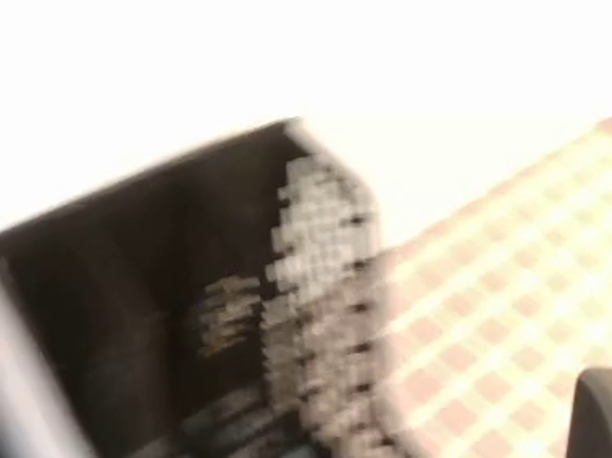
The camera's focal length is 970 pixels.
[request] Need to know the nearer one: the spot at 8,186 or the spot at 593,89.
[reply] The spot at 8,186.
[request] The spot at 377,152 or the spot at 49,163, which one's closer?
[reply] The spot at 49,163.
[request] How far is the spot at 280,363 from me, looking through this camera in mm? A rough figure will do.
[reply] 799 mm.
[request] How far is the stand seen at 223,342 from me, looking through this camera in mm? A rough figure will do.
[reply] 778 mm.
